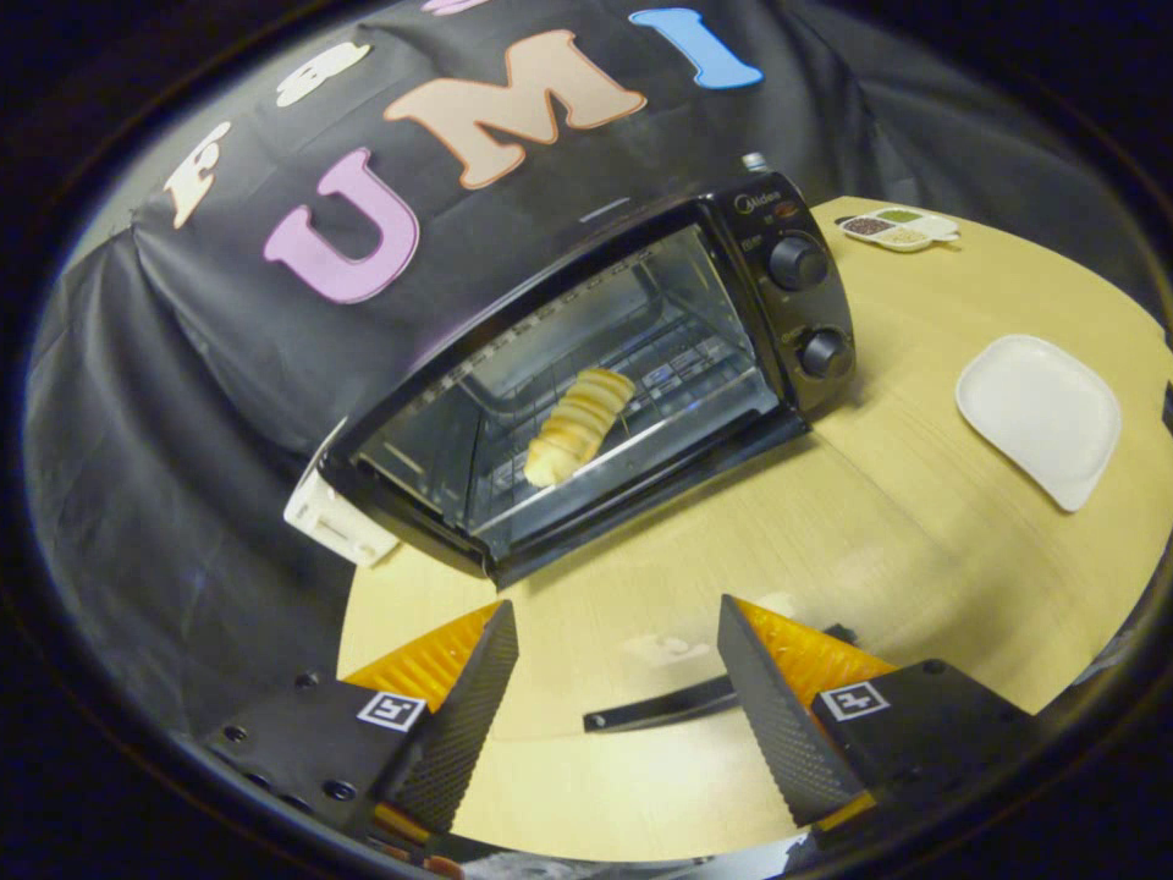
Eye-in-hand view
The ridged bread roll is approximately 4 cm in width.
The depth of the ridged bread roll is 25 cm.
Of the pale wooden table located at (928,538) and the small divided dish, the one farther from the camera is the small divided dish.
In the real scene, the ridged bread roll located at (579,425) and the small divided dish located at (903,227) are separated by 57 cm, point to point.
